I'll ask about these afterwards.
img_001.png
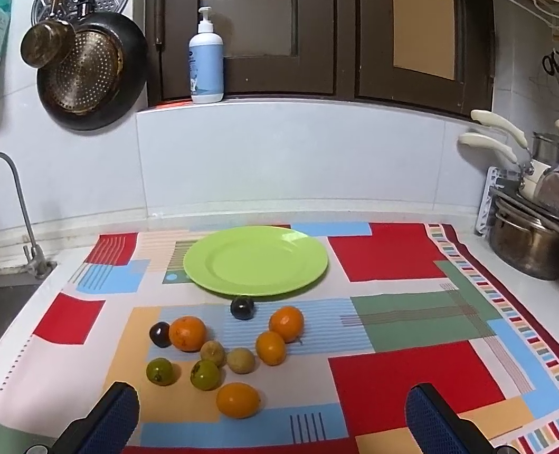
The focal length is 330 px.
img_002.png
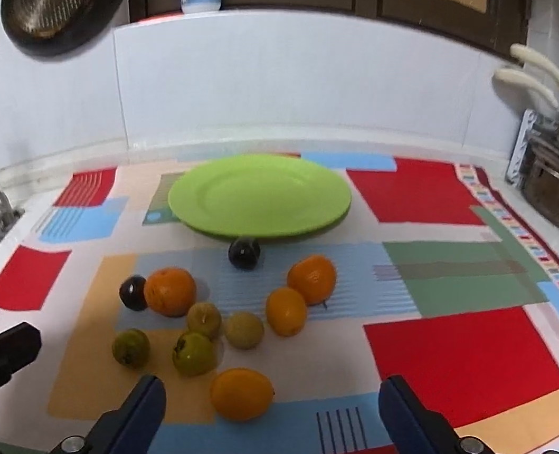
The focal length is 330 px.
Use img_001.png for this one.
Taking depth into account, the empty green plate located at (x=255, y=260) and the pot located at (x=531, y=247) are 523 millimeters apart.
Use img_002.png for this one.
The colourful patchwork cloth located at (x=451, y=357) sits 214 millimeters from the camera.
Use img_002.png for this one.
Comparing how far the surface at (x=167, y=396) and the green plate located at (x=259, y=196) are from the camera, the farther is the green plate located at (x=259, y=196).
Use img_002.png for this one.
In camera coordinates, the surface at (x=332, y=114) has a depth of 500 millimeters.
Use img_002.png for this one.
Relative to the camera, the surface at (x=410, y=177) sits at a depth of 487 millimeters.
